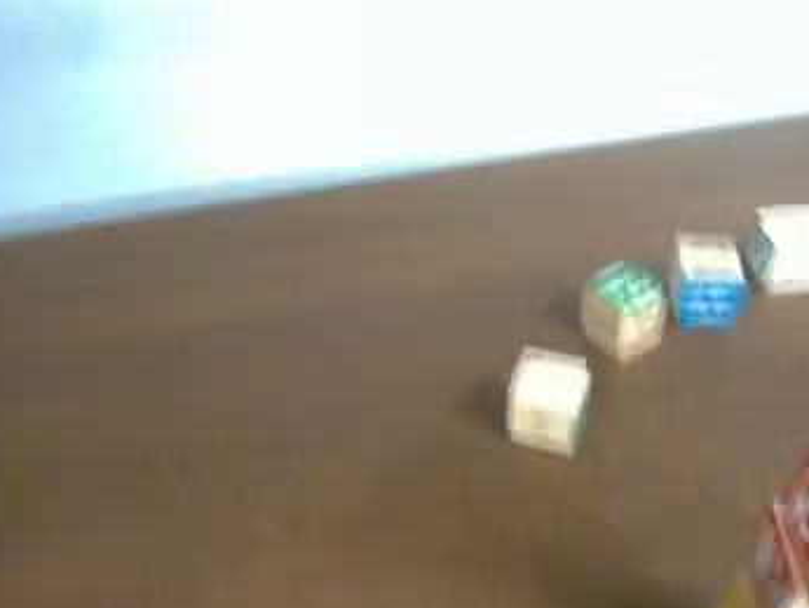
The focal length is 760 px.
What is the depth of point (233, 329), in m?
0.46
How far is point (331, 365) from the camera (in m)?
0.43
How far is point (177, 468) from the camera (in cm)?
38.5
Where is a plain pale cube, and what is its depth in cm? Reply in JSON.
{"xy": [791, 250], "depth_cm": 40.7}
